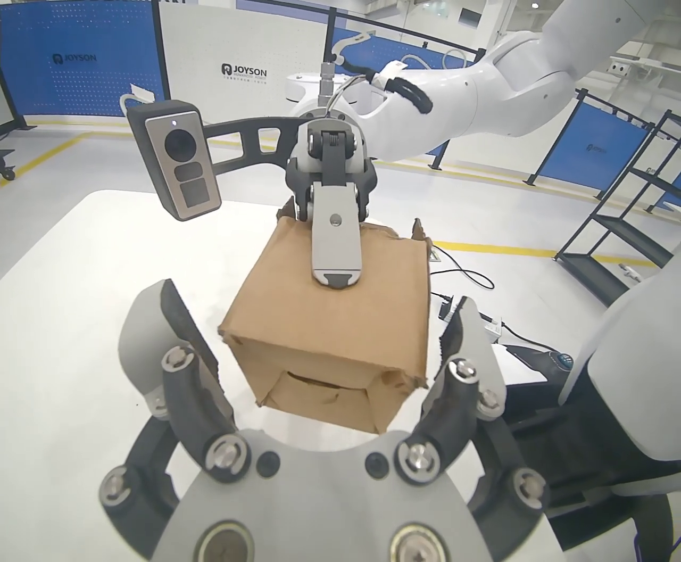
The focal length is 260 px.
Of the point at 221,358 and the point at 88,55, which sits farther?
the point at 88,55

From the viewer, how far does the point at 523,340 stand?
121.0cm

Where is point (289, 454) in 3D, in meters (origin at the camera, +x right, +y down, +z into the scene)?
(-0.009, 0.042, 0.062)

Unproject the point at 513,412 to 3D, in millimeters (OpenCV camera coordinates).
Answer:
(460, 308, 596)

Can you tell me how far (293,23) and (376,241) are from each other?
9.396 feet

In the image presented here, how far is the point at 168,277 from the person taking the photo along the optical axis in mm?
345

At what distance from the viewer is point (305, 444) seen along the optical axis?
0.759 feet

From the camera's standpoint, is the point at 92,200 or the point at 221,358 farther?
the point at 92,200

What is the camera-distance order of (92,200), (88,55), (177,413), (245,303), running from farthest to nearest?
1. (88,55)
2. (92,200)
3. (245,303)
4. (177,413)

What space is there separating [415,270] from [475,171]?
379.0 centimetres

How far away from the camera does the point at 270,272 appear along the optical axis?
0.109 meters

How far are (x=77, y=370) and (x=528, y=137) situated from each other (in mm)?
4200

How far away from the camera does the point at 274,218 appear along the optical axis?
19.63 inches

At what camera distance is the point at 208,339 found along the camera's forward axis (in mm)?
288

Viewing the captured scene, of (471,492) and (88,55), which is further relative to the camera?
(88,55)

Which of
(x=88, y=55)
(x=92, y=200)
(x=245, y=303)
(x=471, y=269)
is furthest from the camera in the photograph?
(x=88, y=55)

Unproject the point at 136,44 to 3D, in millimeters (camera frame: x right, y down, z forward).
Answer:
(-1595, -2038, 1934)

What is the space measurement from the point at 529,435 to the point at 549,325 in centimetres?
108.5

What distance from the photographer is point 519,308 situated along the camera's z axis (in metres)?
1.400

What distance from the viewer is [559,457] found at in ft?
1.647

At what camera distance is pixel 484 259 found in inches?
67.73

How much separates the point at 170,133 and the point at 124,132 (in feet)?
10.750

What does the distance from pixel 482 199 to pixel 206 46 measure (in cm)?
288.9
